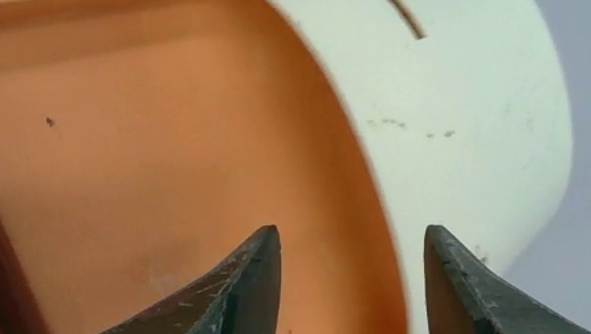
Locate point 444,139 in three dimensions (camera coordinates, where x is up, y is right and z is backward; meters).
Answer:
(0.010, 0.057, -0.213)

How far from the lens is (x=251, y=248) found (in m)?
0.127

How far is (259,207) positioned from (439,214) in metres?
0.078

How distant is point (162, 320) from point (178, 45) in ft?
0.515

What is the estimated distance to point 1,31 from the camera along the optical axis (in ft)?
0.617

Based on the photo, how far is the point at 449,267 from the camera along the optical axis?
4.42 inches

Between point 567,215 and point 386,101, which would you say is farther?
point 567,215

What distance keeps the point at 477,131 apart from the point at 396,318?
9.7 centimetres

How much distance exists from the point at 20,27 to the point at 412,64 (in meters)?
0.132

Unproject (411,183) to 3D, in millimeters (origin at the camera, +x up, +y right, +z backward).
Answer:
(-6, 41, -198)

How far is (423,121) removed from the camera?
0.207m

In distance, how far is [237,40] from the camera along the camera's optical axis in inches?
9.50

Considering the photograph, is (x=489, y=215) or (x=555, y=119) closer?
(x=489, y=215)

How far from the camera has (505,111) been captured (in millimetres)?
243

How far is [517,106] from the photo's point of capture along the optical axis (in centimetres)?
25.1

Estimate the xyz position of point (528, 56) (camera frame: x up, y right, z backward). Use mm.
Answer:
(53, 112, -262)

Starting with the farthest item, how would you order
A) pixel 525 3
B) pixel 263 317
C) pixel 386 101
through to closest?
pixel 525 3, pixel 386 101, pixel 263 317

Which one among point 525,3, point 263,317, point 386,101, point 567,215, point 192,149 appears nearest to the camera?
point 263,317

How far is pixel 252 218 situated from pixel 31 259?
8.3 cm

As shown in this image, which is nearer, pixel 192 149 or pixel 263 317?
pixel 263 317

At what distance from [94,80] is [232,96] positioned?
53 mm

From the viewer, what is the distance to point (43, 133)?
0.202 m

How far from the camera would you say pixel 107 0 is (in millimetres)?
196
